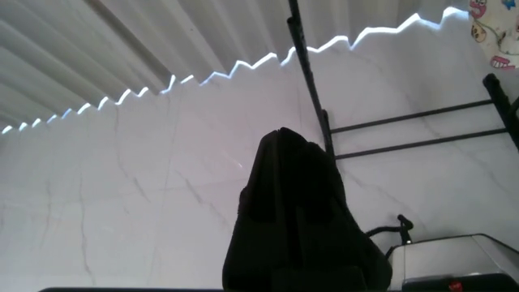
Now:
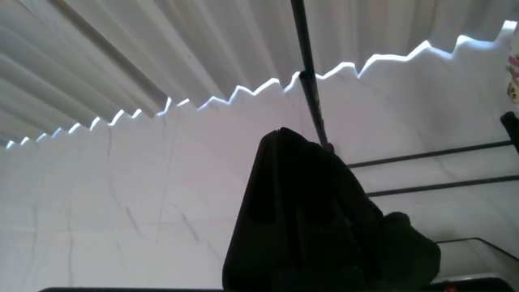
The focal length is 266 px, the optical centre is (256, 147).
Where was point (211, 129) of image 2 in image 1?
[213, 103]
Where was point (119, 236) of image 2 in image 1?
[128, 203]
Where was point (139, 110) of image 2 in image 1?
[146, 88]
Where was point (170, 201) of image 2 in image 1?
[175, 169]
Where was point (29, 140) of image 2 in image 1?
[41, 122]
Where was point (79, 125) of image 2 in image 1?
[88, 105]
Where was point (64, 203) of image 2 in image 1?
[75, 176]
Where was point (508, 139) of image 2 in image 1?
[489, 98]
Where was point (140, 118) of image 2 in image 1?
[146, 96]
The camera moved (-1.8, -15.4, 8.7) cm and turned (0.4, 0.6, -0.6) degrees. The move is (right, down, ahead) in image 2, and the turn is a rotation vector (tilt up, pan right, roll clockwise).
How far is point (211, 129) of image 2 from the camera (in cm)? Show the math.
In image 1: (213, 103)
Lens distortion: small
With the camera's turn undone = (213, 103) rotated by (-0.4, -0.6, 0.6) degrees = (211, 104)
Disparity in y = 104 - 129 = -25 px
Pixels from centre = 104 - 147 = -43 px
Depth = (focal length · move down - pixels from centre · move ahead) / disparity = (266 · (-15.4) - (-43) · 8.7) / (-25) = (-4096.4 - (-374.1)) / (-25) = -3722.3 / (-25) = 148.9 cm
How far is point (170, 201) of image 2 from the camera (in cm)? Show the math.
In image 1: (175, 169)
Lens distortion: small
With the camera's turn undone = (175, 169) rotated by (-0.4, -0.6, 0.6) degrees = (172, 170)
Disparity in y = 170 - 201 = -31 px
Pixels from centre = 170 - 147 = 23 px
Depth = (focal length · move down - pixels from centre · move ahead) / disparity = (266 · (-15.4) - 23 · 8.7) / (-31) = (-4096.4 - 200.1) / (-31) = -4296.5 / (-31) = 138.6 cm
